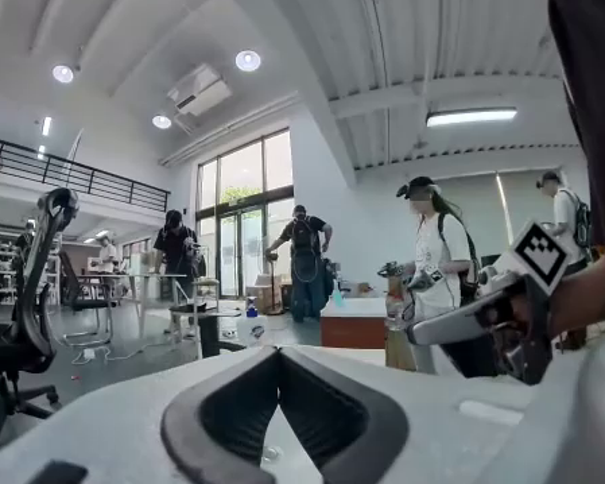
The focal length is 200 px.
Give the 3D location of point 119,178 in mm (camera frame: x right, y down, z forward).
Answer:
(-5305, -1924, 4432)

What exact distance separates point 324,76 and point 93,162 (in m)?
6.237

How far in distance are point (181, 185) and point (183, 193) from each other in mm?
406

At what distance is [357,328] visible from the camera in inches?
47.37

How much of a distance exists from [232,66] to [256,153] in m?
2.353

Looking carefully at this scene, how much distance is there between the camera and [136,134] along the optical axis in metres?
4.816

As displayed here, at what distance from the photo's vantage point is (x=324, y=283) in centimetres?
299.7

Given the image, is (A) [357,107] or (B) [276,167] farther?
(B) [276,167]

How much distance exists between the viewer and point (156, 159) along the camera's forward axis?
566.3cm

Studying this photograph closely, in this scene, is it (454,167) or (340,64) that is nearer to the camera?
(340,64)

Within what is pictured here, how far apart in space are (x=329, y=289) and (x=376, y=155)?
2421 mm

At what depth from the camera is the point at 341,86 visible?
188.9cm

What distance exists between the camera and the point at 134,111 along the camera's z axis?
14.681 ft

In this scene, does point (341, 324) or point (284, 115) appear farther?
point (284, 115)

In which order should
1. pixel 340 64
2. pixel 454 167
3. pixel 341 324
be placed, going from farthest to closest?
pixel 454 167
pixel 340 64
pixel 341 324

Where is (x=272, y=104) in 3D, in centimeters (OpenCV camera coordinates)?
(-66.0, -343.7, 448.3)

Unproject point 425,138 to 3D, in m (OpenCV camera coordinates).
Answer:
(1.638, -1.353, 2.361)

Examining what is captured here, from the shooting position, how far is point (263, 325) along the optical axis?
52.7 cm

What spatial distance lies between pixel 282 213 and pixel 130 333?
3849 millimetres

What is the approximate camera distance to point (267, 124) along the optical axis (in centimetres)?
491.2

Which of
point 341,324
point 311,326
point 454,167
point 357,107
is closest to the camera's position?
point 341,324

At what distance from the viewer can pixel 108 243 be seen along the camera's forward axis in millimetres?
3282

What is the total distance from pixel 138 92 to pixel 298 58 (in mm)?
6063
